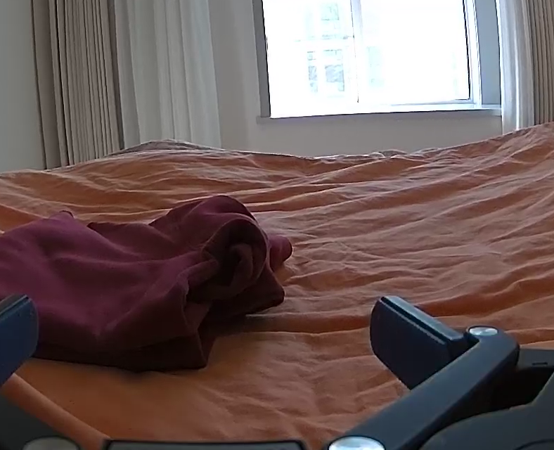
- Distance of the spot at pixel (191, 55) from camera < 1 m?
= no
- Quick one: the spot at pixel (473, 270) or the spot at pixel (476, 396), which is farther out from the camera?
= spot at pixel (473, 270)
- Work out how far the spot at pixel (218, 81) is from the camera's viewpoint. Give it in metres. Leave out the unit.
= 3.0
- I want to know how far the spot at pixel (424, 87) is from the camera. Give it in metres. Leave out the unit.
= 3.4
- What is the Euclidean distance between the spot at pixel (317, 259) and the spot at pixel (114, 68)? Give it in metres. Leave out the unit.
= 2.8
